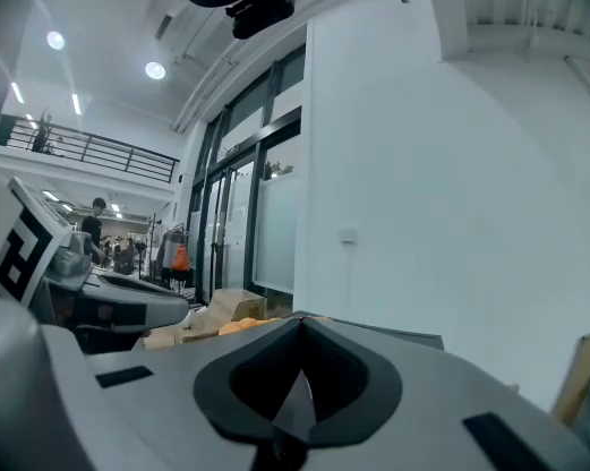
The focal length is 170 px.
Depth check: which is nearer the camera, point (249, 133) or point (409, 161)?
point (409, 161)
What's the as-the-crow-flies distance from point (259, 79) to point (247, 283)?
3.54 meters
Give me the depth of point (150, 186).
3.25 meters
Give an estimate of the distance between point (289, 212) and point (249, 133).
1.66 meters
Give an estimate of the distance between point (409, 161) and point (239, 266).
2.07 meters
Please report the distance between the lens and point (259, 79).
2.53 meters
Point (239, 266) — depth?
2.14 meters
